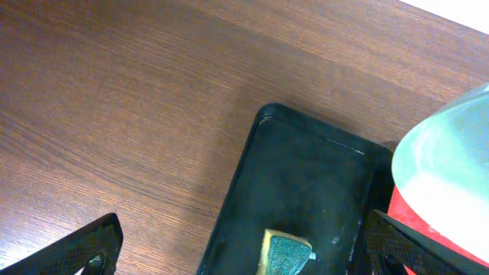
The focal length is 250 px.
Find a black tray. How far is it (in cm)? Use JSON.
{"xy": [311, 182], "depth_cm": 32.9}
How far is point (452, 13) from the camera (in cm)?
39.5
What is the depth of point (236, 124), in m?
0.337
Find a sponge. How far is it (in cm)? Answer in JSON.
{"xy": [287, 253], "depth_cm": 28.2}
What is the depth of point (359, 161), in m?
0.340
